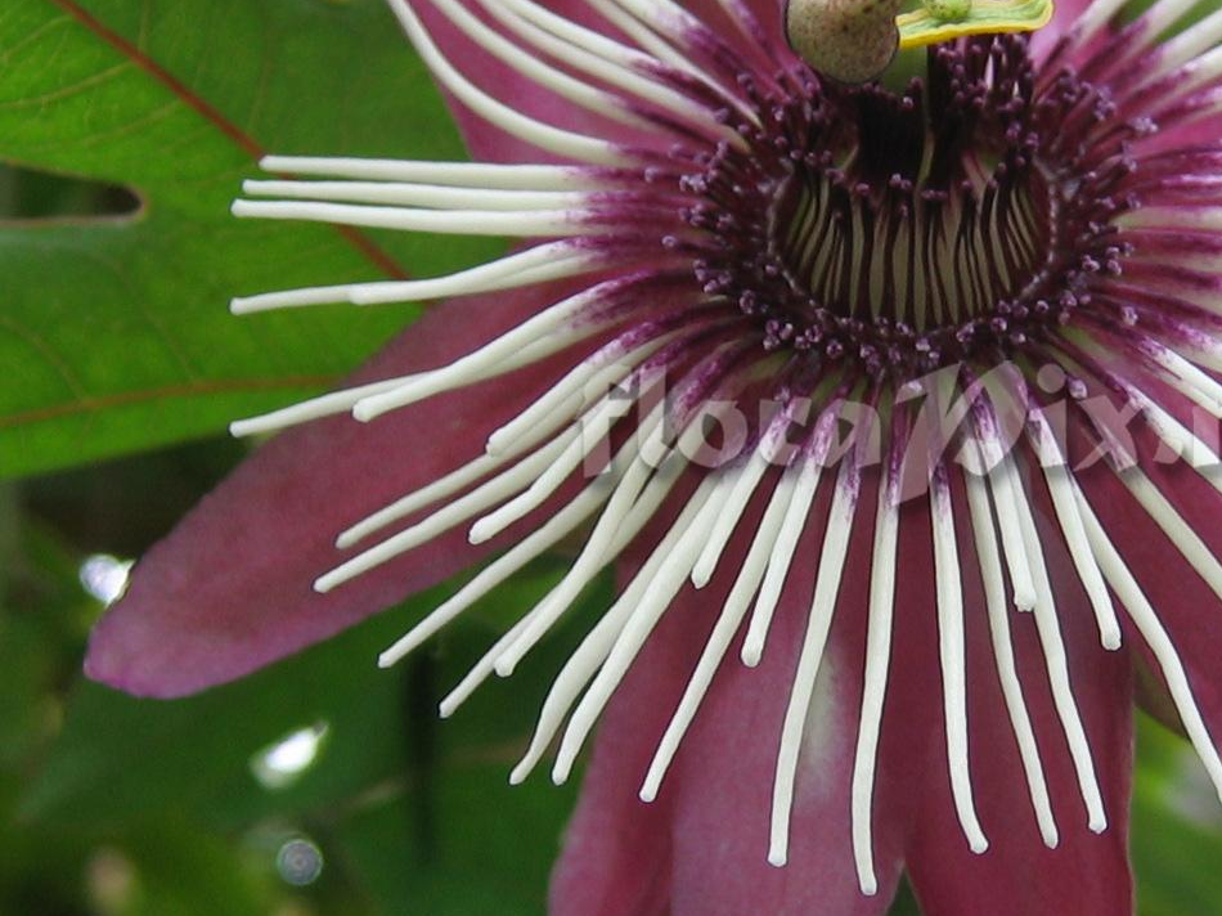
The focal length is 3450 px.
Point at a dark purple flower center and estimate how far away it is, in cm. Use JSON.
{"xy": [919, 218], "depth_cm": 19.8}
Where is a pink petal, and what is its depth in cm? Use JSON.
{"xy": [1036, 912], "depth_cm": 18.2}
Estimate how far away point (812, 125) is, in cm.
19.8
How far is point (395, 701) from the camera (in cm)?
24.0
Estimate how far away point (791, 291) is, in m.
0.20
